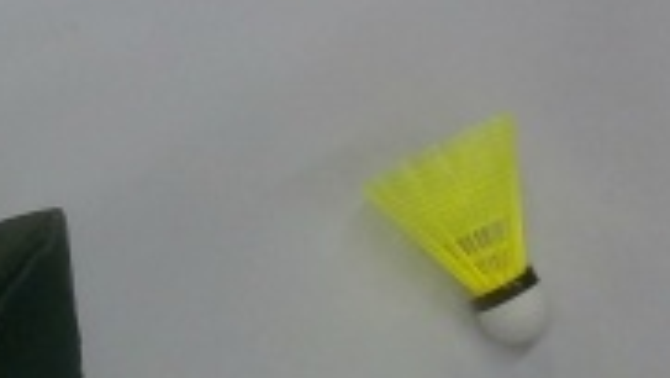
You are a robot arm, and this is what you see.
Tell me if the loose shuttlecock at (468, 231) is nearer to the camera than 0.2 m.
Nope
Could you estimate how far pixel (323, 127) is from the camera? Round it. Use a full sentence.
The image puts pixel (323, 127) at a depth of 0.34 m.
What depth would a depth sensor at the camera report for pixel (24, 365)? Round it. Use a full sentence.
The distance from the camera to pixel (24, 365) is 0.08 m.
In this photo, does pixel (175, 146) lie less than 0.7 m from the point the shot was taken from?
Yep
Depth to pixel (468, 87), please. Round it. Use a full sentence.
Looking through the camera, pixel (468, 87) is about 0.37 m away.
i need the depth for pixel (620, 194)
Round it. Use a full sentence.
The distance between the lens and pixel (620, 194) is 0.36 m.
Let me know the depth of pixel (564, 87). Round it. Use a full sentence.
The camera's distance to pixel (564, 87) comes out to 0.38 m.
